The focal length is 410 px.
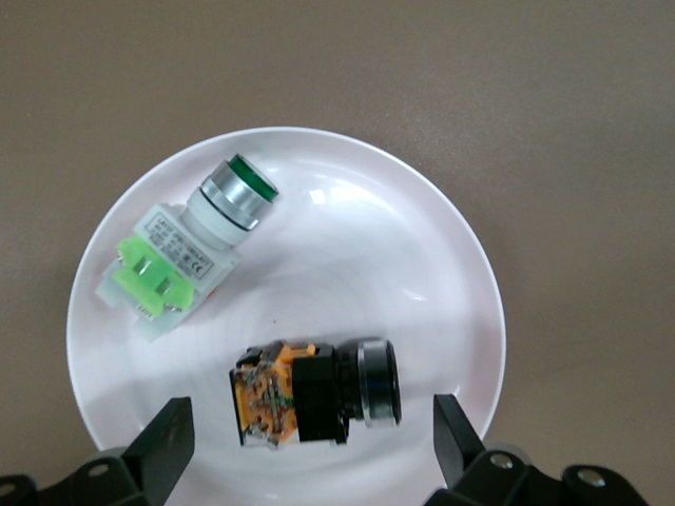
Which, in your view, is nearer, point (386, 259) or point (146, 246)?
point (146, 246)

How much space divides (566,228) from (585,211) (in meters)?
0.01

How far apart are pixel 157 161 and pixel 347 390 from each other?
131 millimetres

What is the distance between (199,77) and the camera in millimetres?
178

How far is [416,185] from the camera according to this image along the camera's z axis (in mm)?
169

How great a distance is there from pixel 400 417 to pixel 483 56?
0.16 metres

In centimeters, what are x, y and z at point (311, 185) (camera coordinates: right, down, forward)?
(-1.2, -3.0, 17.6)

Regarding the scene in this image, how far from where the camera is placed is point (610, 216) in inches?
7.23

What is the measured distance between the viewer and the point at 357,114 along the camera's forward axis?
0.590ft

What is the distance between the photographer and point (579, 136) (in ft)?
0.59

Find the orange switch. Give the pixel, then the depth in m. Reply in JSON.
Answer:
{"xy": [315, 394], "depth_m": 0.165}

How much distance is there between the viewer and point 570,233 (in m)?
0.18

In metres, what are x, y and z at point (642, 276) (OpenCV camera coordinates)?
(0.140, 0.010, 0.186)

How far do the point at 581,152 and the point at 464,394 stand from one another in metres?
0.12

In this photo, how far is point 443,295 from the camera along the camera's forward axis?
18.2 centimetres

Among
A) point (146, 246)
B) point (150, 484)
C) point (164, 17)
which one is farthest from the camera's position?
point (164, 17)

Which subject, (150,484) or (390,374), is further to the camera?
(390,374)

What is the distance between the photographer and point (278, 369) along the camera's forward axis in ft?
0.55
